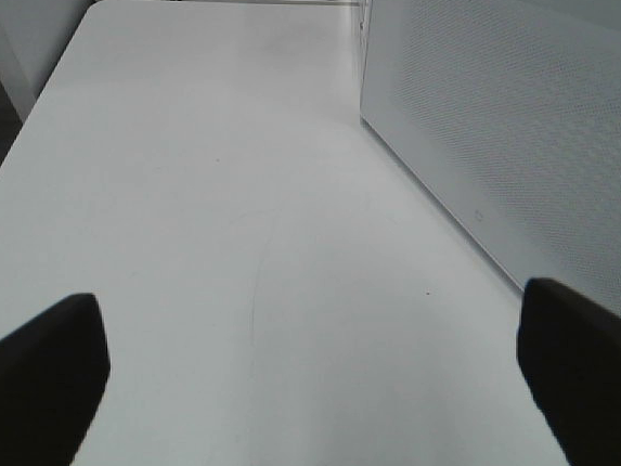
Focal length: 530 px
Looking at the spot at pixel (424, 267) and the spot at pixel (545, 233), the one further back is the spot at pixel (424, 267).
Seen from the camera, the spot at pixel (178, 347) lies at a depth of 37.5 cm.
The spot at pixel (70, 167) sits 48.5 cm from the camera.
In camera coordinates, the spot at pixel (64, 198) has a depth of 46.1 cm.
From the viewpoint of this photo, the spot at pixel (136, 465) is 32.7 cm away.
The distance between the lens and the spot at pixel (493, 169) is 37.4 cm.
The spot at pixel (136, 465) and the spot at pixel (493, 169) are 29.9 cm apart.
